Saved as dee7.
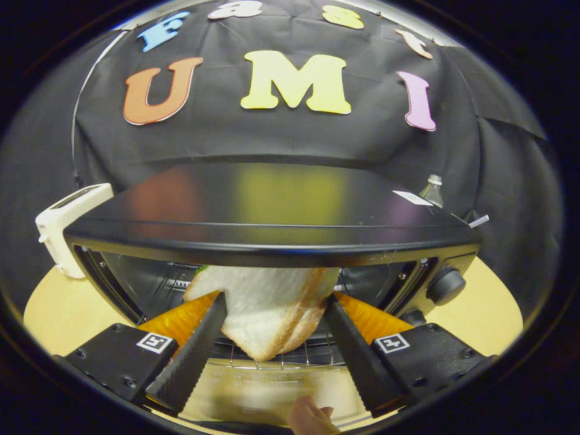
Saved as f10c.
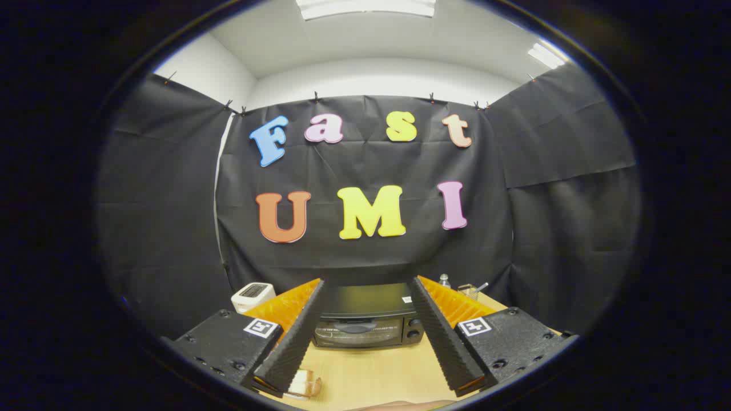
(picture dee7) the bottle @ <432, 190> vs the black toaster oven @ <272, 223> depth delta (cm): 21.3
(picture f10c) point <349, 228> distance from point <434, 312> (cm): 87.5
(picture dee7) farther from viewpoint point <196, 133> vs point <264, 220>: point <196, 133>
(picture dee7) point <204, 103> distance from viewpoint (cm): 46.1
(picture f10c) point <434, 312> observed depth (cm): 8.3
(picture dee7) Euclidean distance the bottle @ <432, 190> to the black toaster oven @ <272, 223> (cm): 37.5
